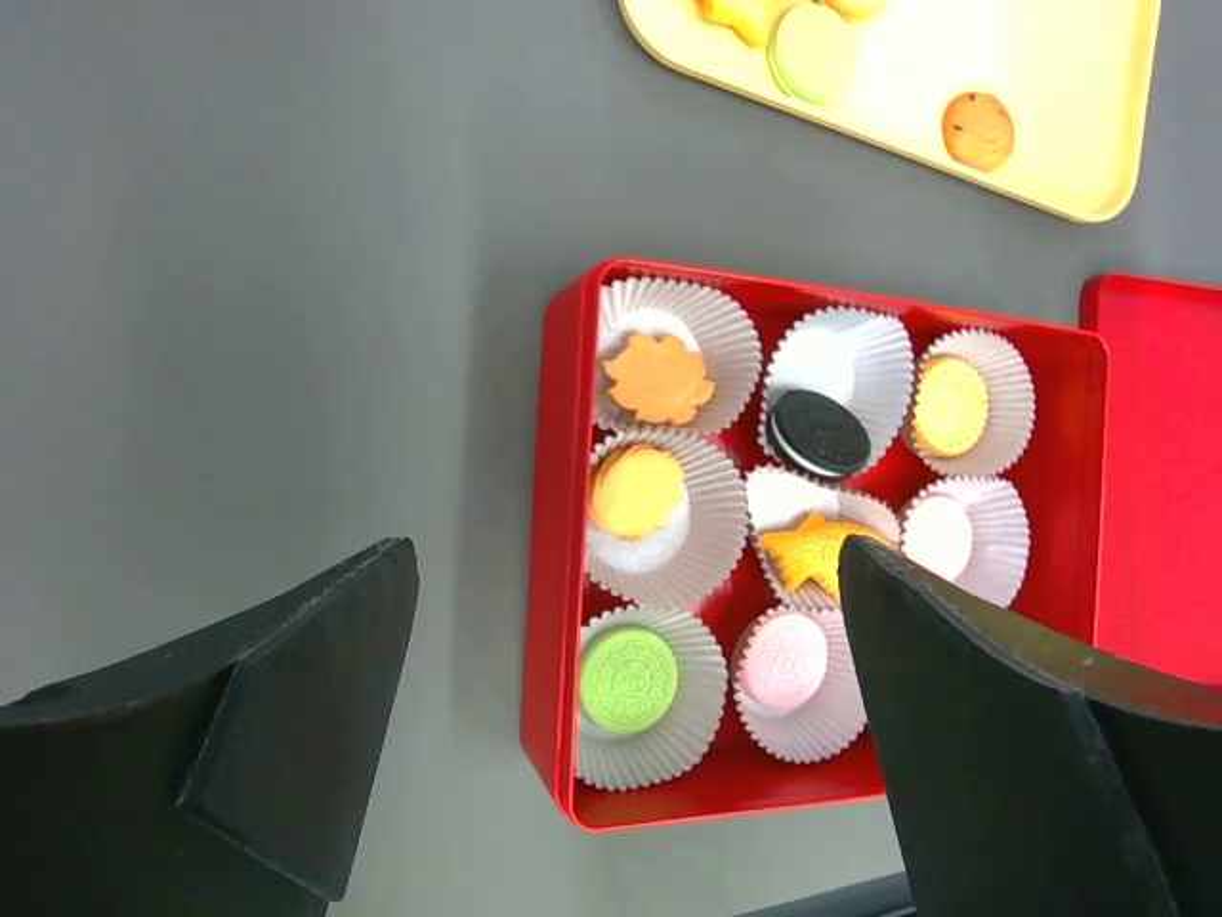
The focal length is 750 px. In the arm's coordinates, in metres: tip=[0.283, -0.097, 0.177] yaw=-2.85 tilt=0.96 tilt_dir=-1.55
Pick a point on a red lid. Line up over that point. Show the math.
Red lid: pixel (1159, 558)
Spot straight below the gripper: (488, 521)
Gap right in the image ≈ 0.398 m
Gap up in the image ≈ -0.029 m
Image right, in the arm's axes = (cos(yaw), sin(yaw)) = (cos(-2.85), sin(-2.85)) = (-0.958, -0.287)
Image up, in the arm's axes = (-sin(yaw), cos(yaw)) = (0.287, -0.958)
Move = gap right × image right + gap up × image up = 0.398 × (-0.958, -0.287) + (-0.029) × (0.287, -0.958) = (-0.390, -0.086) m
Target = tip + move = (0.283, -0.097) + (-0.390, -0.086) = (-0.107, -0.183) m
Distance to move = √((-0.390)² + (-0.086)²) = 0.399 m
Lined up before the move (within 0.02 m)? 0.399 ≥ 0.02, so no
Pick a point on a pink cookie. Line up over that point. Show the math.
Pink cookie: pixel (783, 667)
Spot straight below the gripper: (488, 521)
Gap right in the image ≈ 0.132 m
Gap up in the image ≈ -0.068 m
Image right, in the arm's axes = (cos(yaw), sin(yaw)) = (cos(-2.85), sin(-2.85)) = (-0.958, -0.287)
Image up, in the arm's axes = (-sin(yaw), cos(yaw)) = (0.287, -0.958)
Move = gap right × image right + gap up × image up = 0.132 × (-0.958, -0.287) + (-0.068) × (0.287, -0.958) = (-0.146, 0.027) m
Target = tip + move = (0.283, -0.097) + (-0.146, 0.027) = (0.137, -0.070) m
Distance to move = √((-0.146)² + 0.027²) = 0.148 m
Lined up before the move (within 0.02 m)? 0.148 ≥ 0.02, so no
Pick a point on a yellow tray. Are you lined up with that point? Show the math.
Yellow tray: pixel (1066, 65)
Spot straight below the gripper: (488, 521)
Gap right in the image ≈ 0.310 m
Gap up in the image ≈ 0.242 m
Image right, in the arm's axes = (cos(yaw), sin(yaw)) = (cos(-2.85), sin(-2.85)) = (-0.958, -0.287)
Image up, in the arm's axes = (-sin(yaw), cos(yaw)) = (0.287, -0.958)
Move = gap right × image right + gap up × image up = 0.310 × (-0.958, -0.287) + 0.242 × (0.287, -0.958) = (-0.228, -0.321) m
Target = tip + move = (0.283, -0.097) + (-0.228, -0.321) = (0.055, -0.418) m
Distance to move = √((-0.228)² + (-0.321)²) = 0.394 m
Lined up (within 0.02 m)? 0.394 ≥ 0.02, so no
